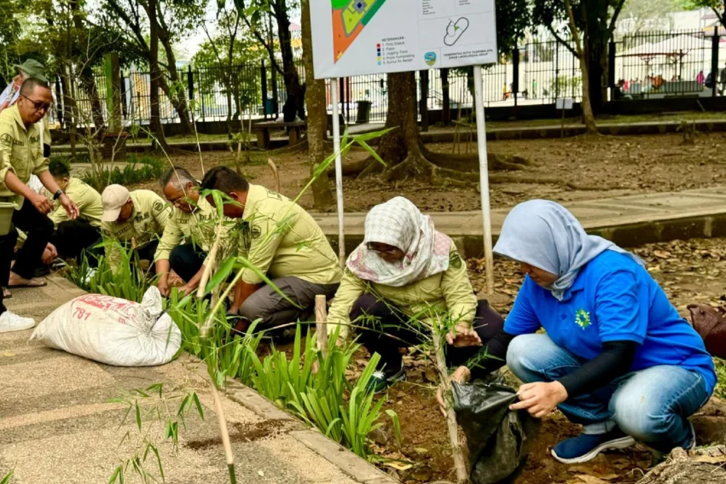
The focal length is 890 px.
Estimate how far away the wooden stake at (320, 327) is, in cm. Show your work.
Endpoints: (320, 294), (322, 353)
Physical size ~ 23.5 cm
Size in the image = sqrt((322 - 320)**2 + (353 - 294)**2) = 59 px
Distance from the camera = focal length * physical size / size in the image = 890 * 23.5 / 59 = 354.5 cm
